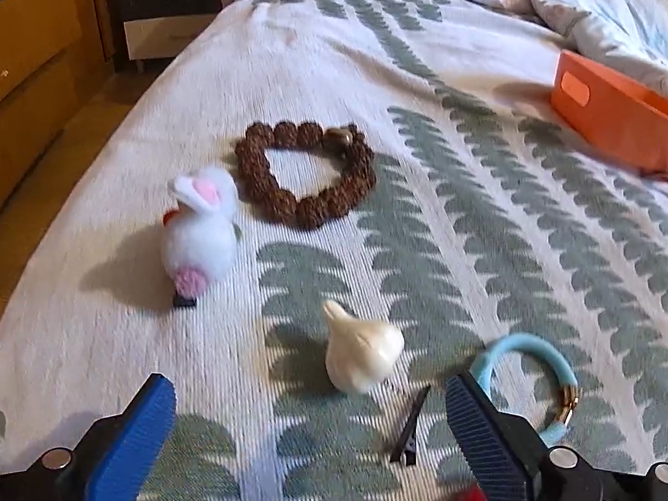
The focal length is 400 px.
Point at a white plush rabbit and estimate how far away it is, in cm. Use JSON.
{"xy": [200, 230], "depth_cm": 16.3}
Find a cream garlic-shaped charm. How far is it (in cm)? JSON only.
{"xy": [362, 351], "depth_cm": 14.7}
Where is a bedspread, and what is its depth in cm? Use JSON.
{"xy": [497, 250], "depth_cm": 22.9}
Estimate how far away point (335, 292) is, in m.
0.203
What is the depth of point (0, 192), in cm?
74.5
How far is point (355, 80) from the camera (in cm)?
37.0
